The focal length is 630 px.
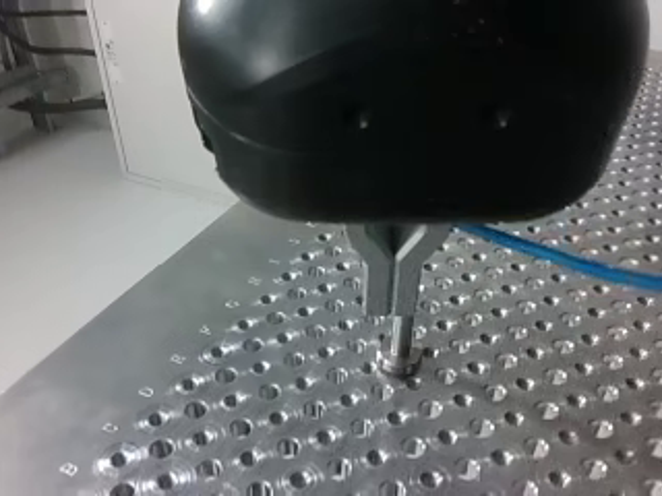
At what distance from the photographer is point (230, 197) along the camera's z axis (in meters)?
1.645

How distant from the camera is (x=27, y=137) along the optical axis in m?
1.987

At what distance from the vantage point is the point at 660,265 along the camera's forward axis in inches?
12.75

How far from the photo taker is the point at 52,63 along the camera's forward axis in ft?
6.320

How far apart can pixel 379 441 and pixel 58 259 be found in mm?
1399

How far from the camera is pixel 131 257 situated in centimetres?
147.8

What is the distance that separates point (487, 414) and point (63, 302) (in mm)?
1275

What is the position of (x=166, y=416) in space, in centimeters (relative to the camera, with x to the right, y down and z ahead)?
(-6.2, 6.4, 23.8)

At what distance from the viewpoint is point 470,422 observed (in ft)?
0.781

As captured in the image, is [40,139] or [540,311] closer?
[540,311]

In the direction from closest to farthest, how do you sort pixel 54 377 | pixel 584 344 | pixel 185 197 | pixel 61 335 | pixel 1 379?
pixel 54 377
pixel 584 344
pixel 1 379
pixel 61 335
pixel 185 197

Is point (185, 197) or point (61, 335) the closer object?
point (61, 335)

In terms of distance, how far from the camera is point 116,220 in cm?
160.9

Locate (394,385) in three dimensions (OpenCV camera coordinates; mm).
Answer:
(26, 56, 253)

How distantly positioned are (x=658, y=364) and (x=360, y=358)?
12.6 centimetres

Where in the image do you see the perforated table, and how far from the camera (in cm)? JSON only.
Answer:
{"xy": [205, 414], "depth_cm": 23.9}

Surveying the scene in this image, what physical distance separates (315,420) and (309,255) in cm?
11.1

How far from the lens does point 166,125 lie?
1.608 meters
